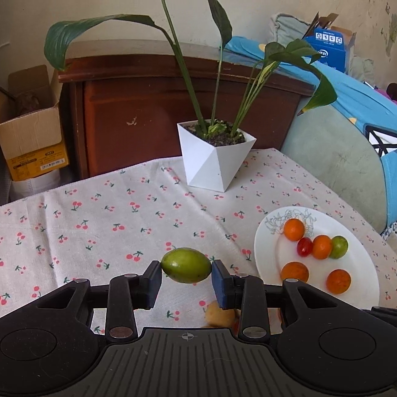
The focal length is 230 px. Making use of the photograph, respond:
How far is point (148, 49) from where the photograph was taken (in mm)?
262

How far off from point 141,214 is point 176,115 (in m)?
0.157

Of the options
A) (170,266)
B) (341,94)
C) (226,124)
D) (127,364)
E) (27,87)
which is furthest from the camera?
(27,87)

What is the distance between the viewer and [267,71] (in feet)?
0.849

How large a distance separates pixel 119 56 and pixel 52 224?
0.210 meters

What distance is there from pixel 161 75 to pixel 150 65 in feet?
0.068

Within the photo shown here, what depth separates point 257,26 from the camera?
64.7 centimetres

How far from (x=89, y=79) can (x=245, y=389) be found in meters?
0.281

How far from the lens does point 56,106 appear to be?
32.1 cm

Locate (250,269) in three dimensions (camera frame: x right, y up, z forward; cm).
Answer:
(5.9, -7.9, 24.4)

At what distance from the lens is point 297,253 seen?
0.269 meters

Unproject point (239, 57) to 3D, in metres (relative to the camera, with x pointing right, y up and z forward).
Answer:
(0.098, 0.331, 0.456)

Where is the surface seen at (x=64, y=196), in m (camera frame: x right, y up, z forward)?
(-0.179, 0.005, 0.269)

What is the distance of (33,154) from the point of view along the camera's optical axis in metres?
0.347

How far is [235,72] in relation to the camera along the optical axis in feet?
0.987

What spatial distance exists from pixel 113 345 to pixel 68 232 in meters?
0.219

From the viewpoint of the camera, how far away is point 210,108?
34.6cm

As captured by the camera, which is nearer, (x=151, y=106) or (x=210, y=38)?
(x=151, y=106)

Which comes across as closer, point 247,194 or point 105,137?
point 105,137

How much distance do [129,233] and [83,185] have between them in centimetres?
11.2

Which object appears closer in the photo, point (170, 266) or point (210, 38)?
point (170, 266)

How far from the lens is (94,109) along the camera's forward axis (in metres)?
0.250

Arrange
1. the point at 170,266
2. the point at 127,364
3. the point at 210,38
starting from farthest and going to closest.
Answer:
the point at 210,38 → the point at 170,266 → the point at 127,364
